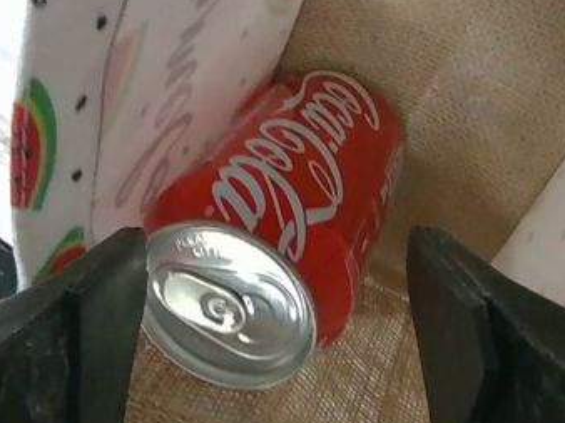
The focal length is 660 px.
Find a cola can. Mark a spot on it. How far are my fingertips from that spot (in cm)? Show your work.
Where the fingertips would meet: at (277, 236), depth ≈ 14.9 cm
Cola can: at (264, 231), depth ≈ 16.5 cm
Ahead = object depth - fingertip depth = 16.5 - 14.9 = 1.6 cm
Right of the fingertips ≈ -0.4 cm
Down from the fingertips ≈ 0.1 cm
Distance = √(ahead² + right² + down²) = √(1.6² + (-0.4)² + 0.1²) = 1.7 cm
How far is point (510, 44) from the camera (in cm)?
23.5
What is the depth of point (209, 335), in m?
0.180
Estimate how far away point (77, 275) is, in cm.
11.0
